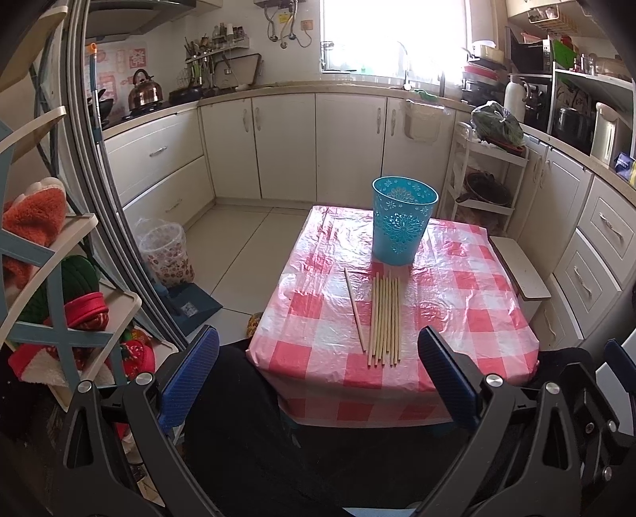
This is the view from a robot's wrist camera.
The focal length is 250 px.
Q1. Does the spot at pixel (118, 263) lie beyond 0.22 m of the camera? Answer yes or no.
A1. Yes.

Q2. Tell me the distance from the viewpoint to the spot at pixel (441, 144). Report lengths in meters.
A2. 1.066 m.

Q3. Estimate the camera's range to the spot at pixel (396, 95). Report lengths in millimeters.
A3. 974 mm.

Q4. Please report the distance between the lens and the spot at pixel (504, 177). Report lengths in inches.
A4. 39.8 in.

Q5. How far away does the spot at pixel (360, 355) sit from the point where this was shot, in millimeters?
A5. 345 mm.

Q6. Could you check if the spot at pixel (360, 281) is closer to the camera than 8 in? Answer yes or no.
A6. No.

